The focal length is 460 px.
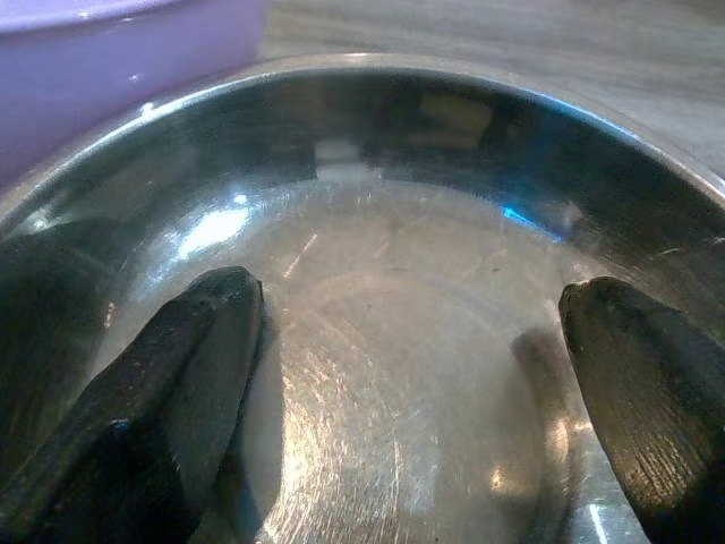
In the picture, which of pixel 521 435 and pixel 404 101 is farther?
pixel 404 101

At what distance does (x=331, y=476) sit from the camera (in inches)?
3.51

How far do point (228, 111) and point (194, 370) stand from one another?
0.074m

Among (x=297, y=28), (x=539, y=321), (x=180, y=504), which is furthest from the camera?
(x=297, y=28)

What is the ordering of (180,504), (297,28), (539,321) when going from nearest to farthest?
(180,504) < (539,321) < (297,28)

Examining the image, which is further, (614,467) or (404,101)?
(404,101)

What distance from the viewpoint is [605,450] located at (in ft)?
0.262

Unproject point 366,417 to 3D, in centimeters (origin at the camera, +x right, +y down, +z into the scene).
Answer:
(0.1, 3.3, 9.7)

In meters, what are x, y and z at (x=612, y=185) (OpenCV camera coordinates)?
(0.065, -0.020, 0.119)

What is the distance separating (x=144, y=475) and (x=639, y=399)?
7.3cm

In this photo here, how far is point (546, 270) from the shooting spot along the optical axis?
12.2cm

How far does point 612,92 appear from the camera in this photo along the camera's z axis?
0.702ft

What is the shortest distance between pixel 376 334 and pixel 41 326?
0.069 m

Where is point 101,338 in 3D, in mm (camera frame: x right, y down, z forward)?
(-59, 17, 102)

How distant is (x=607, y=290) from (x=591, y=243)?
0.043 m

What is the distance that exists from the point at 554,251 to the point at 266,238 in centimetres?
7.9

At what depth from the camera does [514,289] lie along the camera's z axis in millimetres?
118

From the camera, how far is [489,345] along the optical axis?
0.355 feet

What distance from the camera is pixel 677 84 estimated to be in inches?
8.87

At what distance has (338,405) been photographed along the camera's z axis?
0.097 meters

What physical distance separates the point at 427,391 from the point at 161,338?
5.8 cm

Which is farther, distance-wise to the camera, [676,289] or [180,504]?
[676,289]

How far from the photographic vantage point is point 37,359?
88 mm
